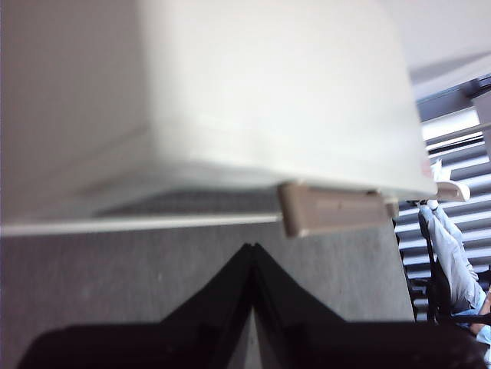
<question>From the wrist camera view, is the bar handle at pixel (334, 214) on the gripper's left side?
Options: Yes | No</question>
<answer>No</answer>
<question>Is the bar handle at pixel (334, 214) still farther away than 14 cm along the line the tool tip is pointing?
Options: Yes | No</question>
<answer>No</answer>
